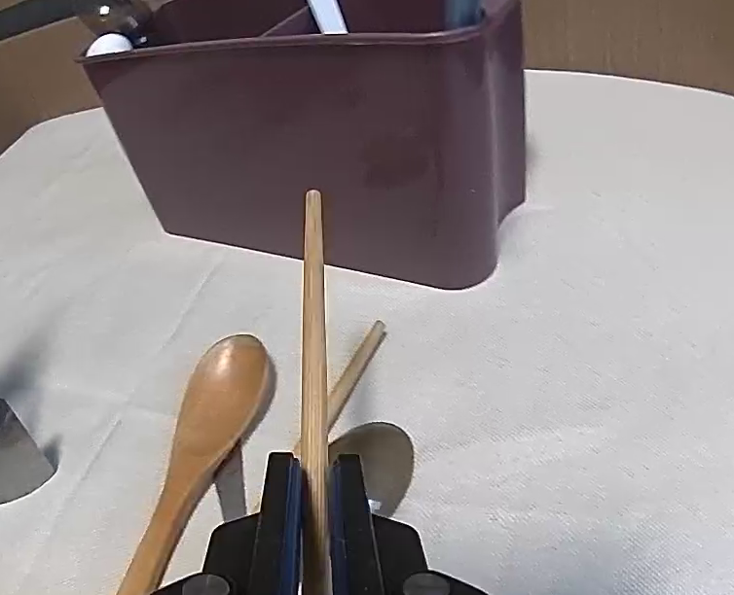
Question: Between the spot at pixel (125, 127) and the spot at pixel (600, 503), which is further from where the shot was taken?
Answer: the spot at pixel (125, 127)

Question: Q: distance between the spot at pixel (600, 503) and the spot at pixel (2, 535)? Report lengths in metres.
Answer: 0.201 metres

Question: Find out if the spot at pixel (2, 535) is farther than 0.3 metres from the camera
Return a boolean.
Answer: false

Question: Give me the depth of the spot at pixel (701, 227). Report lengths in metres.
Answer: 0.238 metres

